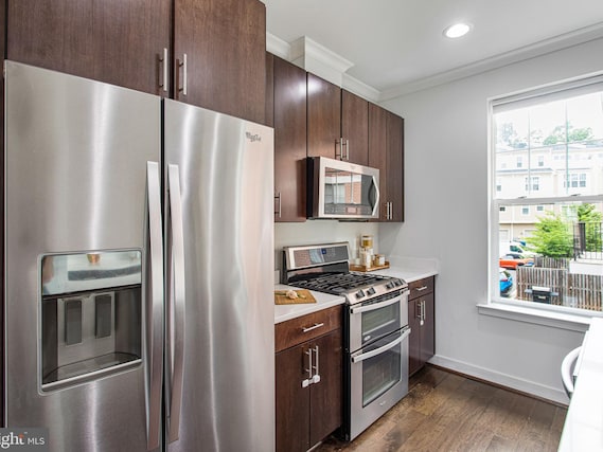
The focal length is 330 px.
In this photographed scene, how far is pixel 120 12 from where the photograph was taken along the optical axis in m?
1.13

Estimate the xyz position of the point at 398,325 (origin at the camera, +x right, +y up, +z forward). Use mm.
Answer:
(718, -731, 2364)

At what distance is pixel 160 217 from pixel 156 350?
1.41 feet

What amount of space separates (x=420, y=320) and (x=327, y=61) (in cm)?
226

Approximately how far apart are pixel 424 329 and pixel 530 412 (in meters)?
0.89

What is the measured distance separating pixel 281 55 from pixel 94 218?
6.53ft

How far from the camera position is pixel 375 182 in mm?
2685

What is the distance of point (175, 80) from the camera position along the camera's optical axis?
1274 millimetres

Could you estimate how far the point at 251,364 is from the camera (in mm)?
1381

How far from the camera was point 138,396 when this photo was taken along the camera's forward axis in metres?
1.06

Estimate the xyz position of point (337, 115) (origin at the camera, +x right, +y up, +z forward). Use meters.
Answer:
(0.27, 0.82, 2.44)

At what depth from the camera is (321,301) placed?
189cm

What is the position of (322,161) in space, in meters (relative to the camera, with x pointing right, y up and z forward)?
(0.15, 0.43, 2.18)

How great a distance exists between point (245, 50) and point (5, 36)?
0.85m

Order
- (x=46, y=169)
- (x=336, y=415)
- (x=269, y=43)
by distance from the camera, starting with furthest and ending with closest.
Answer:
1. (x=269, y=43)
2. (x=336, y=415)
3. (x=46, y=169)

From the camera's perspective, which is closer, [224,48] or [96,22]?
[96,22]

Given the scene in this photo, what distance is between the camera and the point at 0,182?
2.98 ft

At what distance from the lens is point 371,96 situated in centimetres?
331

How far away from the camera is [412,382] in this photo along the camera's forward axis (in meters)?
2.70

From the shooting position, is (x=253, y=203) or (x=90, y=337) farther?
(x=253, y=203)

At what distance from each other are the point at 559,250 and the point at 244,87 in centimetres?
259

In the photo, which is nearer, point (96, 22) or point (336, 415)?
point (96, 22)

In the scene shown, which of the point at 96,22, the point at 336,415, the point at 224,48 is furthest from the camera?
the point at 336,415
